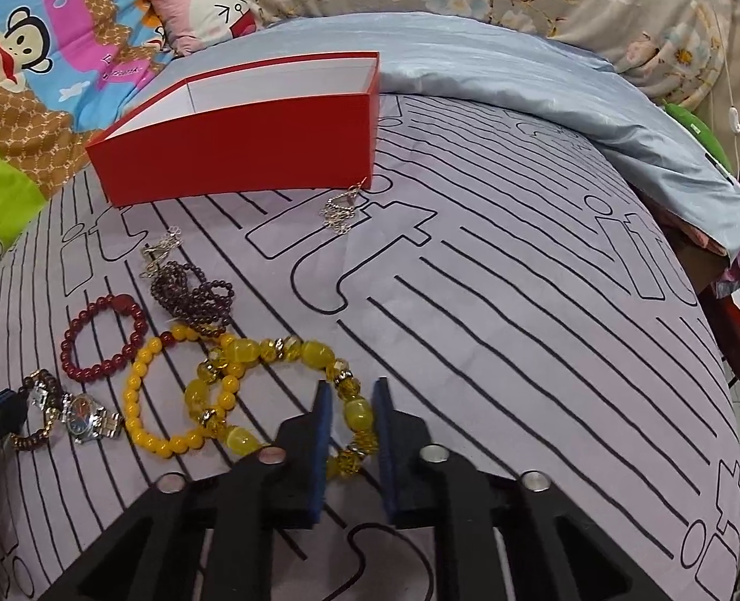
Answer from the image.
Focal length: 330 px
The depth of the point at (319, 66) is 28.4cm.
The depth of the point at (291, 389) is 12.8cm.
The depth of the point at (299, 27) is 71.7cm.
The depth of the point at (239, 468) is 6.8cm.
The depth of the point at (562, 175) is 23.3cm.
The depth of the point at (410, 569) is 8.5cm.
